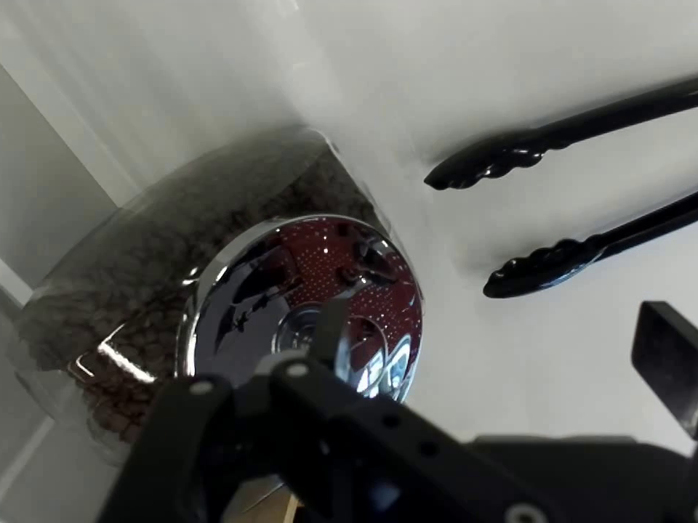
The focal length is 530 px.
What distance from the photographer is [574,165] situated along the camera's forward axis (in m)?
0.342

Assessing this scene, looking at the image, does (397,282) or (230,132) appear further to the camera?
(230,132)

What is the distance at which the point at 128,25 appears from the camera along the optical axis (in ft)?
1.098

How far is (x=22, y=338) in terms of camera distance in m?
0.287

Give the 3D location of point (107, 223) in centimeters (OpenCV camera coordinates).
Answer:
(-13.9, -2.2, 32.0)

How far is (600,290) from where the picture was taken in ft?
1.302

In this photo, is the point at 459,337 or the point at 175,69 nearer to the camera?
the point at 175,69

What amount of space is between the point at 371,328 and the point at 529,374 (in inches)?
10.04

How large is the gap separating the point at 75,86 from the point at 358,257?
235mm

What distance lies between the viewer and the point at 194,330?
223mm

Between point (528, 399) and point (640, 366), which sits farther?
point (528, 399)

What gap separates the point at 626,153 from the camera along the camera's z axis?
1.084ft

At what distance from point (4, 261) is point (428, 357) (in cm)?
31.8

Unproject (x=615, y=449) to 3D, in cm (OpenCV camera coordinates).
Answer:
(4.7, 3.3, 9.0)

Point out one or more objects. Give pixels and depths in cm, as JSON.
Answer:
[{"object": "jar", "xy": [145, 311], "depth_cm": 24.5}, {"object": "lid", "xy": [305, 290], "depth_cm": 25.3}]

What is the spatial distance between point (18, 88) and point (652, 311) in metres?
0.394

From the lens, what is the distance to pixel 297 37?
1.058ft

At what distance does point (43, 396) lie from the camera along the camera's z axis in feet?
0.859
